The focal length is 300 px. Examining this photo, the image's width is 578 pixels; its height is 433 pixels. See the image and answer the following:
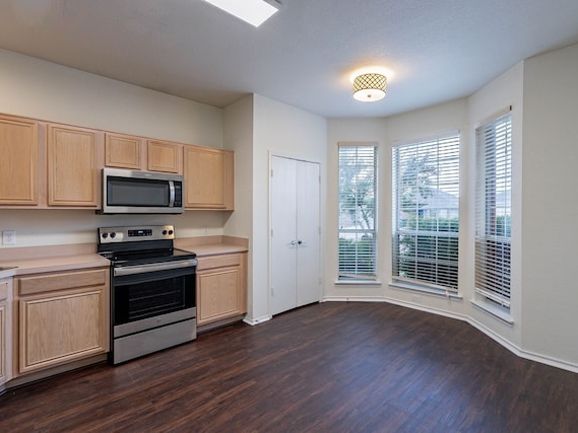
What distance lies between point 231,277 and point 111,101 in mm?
2296

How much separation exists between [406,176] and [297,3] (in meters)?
2.83

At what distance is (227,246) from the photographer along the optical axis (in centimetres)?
372

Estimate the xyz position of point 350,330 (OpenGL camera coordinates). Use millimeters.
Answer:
(710, -1294, -3362)

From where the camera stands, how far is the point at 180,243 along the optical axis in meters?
3.69

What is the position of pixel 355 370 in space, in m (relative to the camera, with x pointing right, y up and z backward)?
(0.57, -1.32, -2.52)

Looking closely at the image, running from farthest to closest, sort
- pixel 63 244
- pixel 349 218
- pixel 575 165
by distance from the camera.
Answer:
pixel 349 218 > pixel 63 244 > pixel 575 165

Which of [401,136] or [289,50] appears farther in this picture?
[401,136]

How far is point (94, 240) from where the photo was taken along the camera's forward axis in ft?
10.2

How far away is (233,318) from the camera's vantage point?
11.9ft

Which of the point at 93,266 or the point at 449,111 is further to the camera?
the point at 449,111

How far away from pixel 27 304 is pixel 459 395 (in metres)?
3.30

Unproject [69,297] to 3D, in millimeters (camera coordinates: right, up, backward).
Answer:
(-1789, -665, -2496)

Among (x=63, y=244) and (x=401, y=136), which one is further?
(x=401, y=136)

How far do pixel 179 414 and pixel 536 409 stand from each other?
244 centimetres

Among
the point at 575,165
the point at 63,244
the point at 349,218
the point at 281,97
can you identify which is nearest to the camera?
the point at 575,165

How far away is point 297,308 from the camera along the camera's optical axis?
160 inches

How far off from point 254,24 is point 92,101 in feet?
6.43

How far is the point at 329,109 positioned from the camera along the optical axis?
159 inches

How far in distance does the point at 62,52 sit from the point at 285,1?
210 centimetres

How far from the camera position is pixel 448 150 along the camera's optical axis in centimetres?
376

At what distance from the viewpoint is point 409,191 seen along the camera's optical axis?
13.5 feet

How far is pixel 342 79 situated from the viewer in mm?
3117
